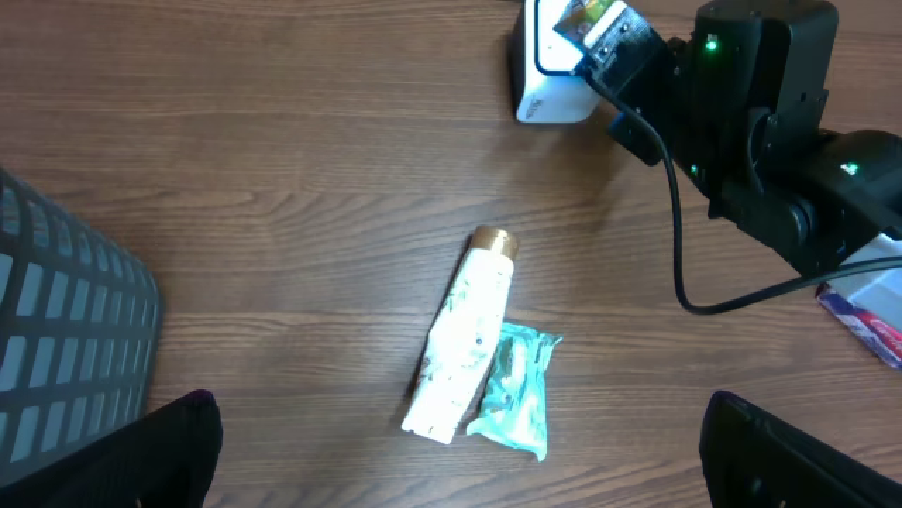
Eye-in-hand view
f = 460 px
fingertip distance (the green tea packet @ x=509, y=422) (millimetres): 355
